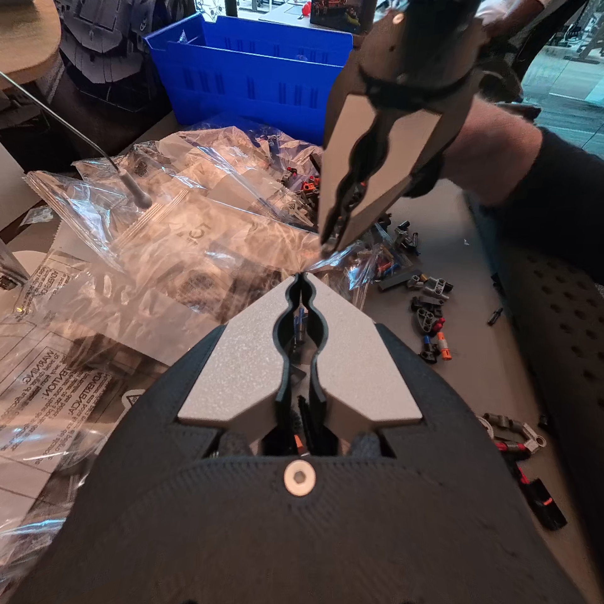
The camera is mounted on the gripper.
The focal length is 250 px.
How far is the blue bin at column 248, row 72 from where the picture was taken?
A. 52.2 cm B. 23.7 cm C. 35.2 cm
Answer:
C. 35.2 cm
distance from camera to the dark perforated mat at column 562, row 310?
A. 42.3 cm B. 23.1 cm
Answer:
B. 23.1 cm
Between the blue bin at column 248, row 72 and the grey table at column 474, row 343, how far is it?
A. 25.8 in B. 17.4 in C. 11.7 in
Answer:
B. 17.4 in
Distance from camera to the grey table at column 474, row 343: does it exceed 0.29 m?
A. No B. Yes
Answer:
A. No
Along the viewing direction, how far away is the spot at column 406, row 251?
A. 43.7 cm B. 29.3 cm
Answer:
B. 29.3 cm
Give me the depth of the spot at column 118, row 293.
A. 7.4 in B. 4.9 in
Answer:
A. 7.4 in
